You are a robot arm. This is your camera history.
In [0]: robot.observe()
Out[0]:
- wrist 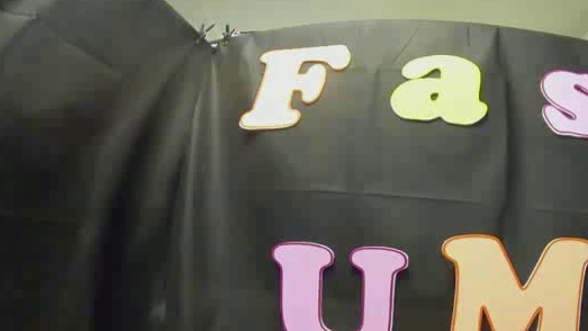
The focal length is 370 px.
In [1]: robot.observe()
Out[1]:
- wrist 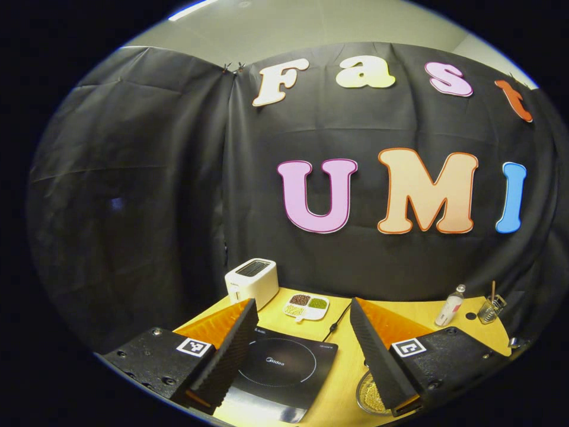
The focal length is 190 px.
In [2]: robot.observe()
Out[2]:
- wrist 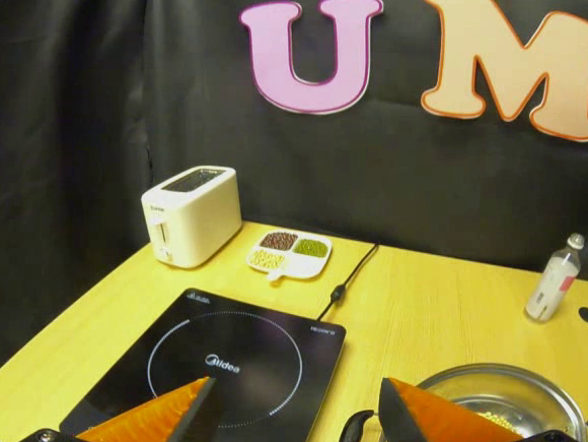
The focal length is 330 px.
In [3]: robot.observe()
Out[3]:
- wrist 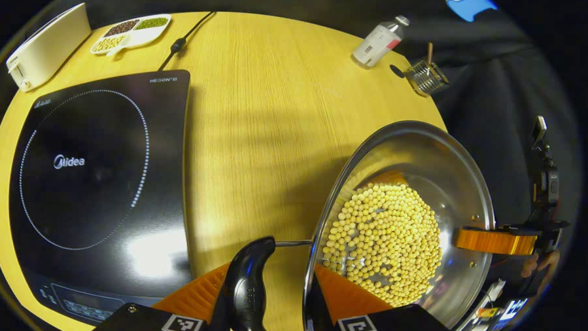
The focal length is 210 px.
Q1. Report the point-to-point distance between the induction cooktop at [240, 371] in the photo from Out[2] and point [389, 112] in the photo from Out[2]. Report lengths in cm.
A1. 57.8 centimetres

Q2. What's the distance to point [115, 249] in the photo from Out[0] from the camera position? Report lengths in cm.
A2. 77.5 centimetres

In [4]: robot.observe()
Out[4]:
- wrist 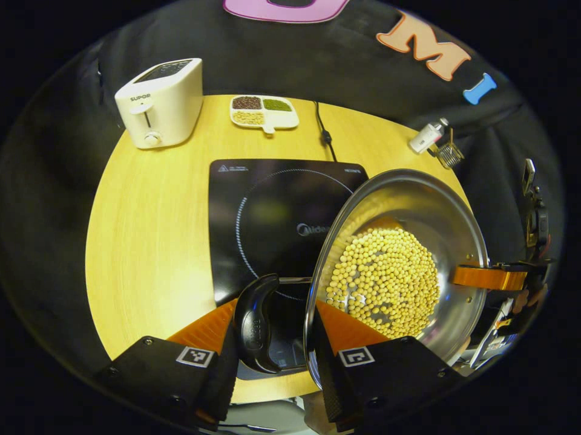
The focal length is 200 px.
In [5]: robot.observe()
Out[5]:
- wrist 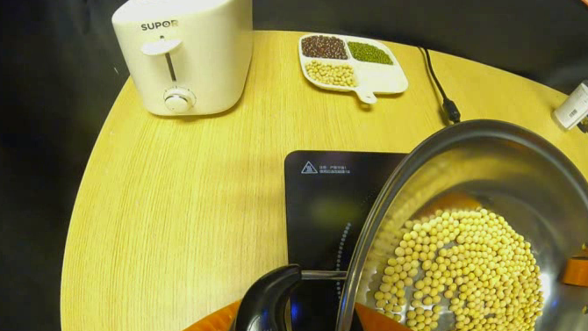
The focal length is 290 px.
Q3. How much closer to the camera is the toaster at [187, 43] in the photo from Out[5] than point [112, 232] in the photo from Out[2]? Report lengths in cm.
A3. 56.3 centimetres

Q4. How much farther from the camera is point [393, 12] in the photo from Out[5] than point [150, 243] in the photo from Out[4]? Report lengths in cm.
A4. 21.8 centimetres

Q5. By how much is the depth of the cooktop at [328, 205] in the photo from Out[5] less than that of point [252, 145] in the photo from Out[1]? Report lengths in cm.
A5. 59.1 centimetres

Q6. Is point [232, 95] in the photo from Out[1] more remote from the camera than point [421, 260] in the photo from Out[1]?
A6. Yes

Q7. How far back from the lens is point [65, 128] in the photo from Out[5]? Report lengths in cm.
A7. 38.3 centimetres

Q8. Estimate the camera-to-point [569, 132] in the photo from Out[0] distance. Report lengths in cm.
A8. 72.6 centimetres

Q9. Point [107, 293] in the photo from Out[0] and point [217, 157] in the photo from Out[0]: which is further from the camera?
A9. Point [217, 157] in the photo from Out[0]

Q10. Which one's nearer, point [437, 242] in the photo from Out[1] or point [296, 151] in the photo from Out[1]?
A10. Point [437, 242] in the photo from Out[1]

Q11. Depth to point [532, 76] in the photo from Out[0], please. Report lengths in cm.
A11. 82.2 centimetres

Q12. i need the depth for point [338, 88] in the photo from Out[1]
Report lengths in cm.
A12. 59.1 centimetres

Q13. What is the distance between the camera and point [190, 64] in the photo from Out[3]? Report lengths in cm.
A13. 29.2 centimetres

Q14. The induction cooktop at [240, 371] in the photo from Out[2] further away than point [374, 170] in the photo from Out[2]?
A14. No

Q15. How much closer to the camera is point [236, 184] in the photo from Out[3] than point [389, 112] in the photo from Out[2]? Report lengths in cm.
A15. 34.2 centimetres

